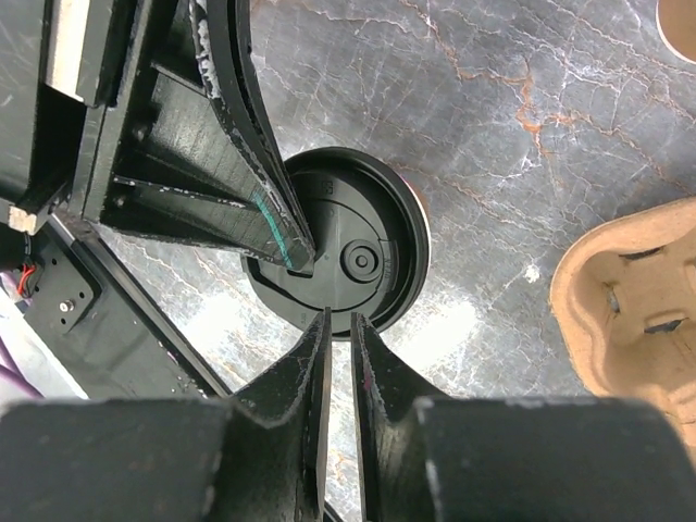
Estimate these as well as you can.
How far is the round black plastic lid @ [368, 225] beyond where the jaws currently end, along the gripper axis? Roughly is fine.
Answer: 4cm
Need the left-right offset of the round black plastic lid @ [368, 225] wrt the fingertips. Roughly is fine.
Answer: 1cm right
